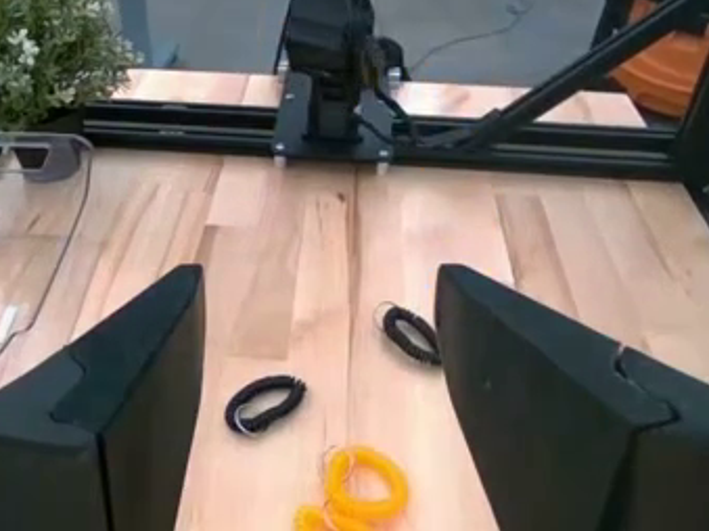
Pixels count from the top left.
Rotate this image 180 degrees: would the black spring keychain located at (245, 425) then appear lower than the orange-yellow spring keychain located at (348, 513)?
=> Yes
Suppose the picture is rotated 360 degrees. Which side of the gripper would the orange-yellow spring keychain located at (348, 513) then be on, left or right?
=> Right
From the camera's view, does the orange-yellow spring keychain located at (348, 513) add to the count of things on the gripper's right side?
=> Yes
To centre the black spring keychain located at (245, 425) by trimming the frame, which side should I trim, left or right?
=> Right
A caption banner slides in from one edge of the photo. From which edge, bottom or top, must it come to cover the black spring keychain located at (245, 425) before the orange-yellow spring keychain located at (348, 513)?
=> Top
